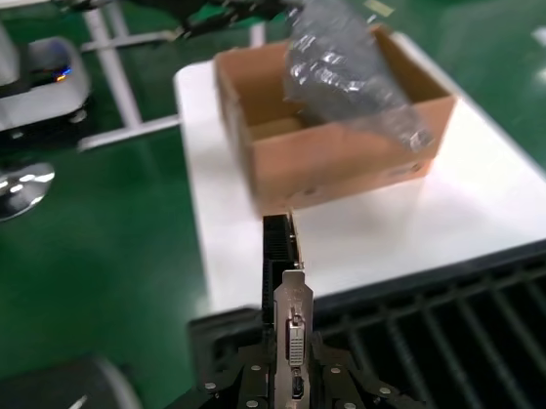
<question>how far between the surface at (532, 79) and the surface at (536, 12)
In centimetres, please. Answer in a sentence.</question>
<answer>Taking depth into account, the surface at (532, 79) and the surface at (536, 12) are 91.0cm apart.</answer>
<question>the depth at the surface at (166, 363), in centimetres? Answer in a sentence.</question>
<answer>The camera is separated from the surface at (166, 363) by 116.7cm.</answer>
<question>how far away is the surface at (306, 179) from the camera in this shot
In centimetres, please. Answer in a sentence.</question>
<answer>The camera is separated from the surface at (306, 179) by 57.9cm.</answer>
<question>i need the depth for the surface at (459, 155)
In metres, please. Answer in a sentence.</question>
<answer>The surface at (459, 155) sits 0.700m from the camera.</answer>
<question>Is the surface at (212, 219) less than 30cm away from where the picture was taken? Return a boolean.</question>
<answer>False</answer>
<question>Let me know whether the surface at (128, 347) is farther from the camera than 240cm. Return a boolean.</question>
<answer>False</answer>
